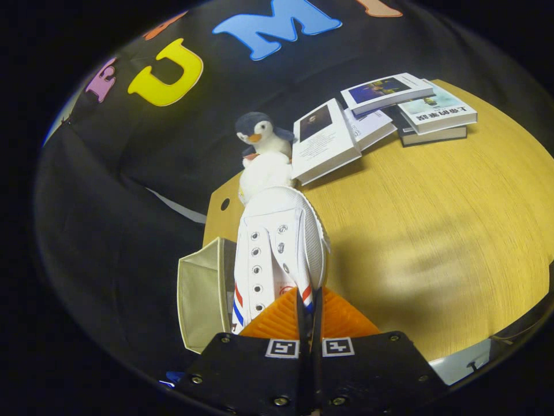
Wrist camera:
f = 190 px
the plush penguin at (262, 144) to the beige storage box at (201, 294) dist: 47.5 cm
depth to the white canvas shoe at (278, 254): 15.0 cm
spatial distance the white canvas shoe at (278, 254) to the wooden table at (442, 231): 27.8 cm
